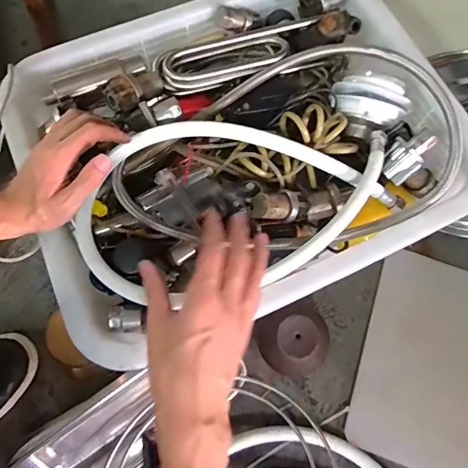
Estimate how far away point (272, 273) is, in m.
0.477
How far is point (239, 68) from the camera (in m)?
0.569
